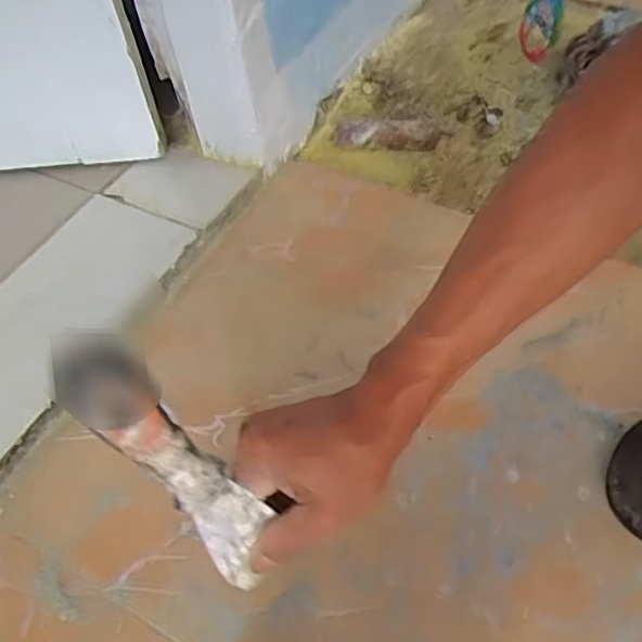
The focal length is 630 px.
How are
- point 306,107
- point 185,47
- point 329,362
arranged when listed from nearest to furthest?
point 329,362 < point 185,47 < point 306,107

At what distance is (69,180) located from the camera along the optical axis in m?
0.595

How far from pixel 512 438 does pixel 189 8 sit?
1.359 feet

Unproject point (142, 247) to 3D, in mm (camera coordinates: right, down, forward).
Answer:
(-155, -63, 544)

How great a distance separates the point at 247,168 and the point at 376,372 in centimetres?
30.5

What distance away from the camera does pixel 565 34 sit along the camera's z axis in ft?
2.343

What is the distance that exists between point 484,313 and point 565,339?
0.545 feet

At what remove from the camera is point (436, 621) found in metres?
0.363

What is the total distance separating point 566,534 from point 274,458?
192 millimetres

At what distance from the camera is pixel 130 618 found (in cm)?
37.5

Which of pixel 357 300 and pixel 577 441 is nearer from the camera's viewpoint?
pixel 577 441

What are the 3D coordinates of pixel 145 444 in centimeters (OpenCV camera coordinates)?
(-8.1, 5.7, 28.9)

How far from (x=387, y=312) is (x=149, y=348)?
0.624 feet

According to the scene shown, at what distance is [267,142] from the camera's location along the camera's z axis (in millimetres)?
585

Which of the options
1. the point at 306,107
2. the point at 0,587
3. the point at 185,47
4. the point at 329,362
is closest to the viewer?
the point at 0,587

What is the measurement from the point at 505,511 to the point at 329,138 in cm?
42.3

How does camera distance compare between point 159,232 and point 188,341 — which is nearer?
point 188,341

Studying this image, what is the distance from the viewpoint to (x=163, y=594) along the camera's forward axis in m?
0.381

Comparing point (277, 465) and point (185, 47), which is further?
point (185, 47)

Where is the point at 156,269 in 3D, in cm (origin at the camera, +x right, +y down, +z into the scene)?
(-14.0, -4.4, 53.3)

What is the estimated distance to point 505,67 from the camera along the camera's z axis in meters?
0.724

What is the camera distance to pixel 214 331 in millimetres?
498

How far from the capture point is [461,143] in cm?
65.7
